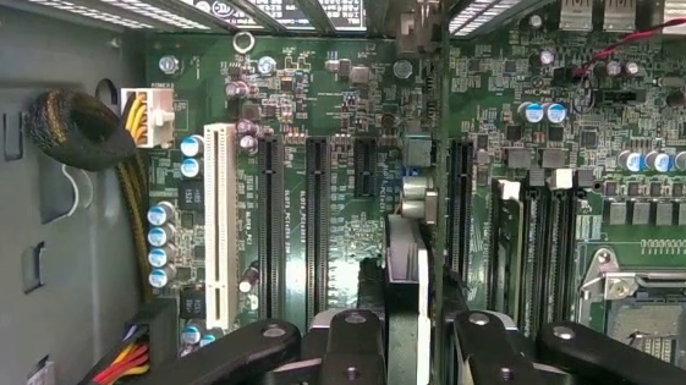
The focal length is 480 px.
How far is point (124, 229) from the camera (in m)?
0.202
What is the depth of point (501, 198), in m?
0.197
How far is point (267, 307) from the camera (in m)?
0.212
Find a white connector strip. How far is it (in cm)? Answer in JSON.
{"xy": [217, 220], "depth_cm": 19.9}
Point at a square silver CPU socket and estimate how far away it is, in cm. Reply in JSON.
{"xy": [660, 303], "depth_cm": 21.7}
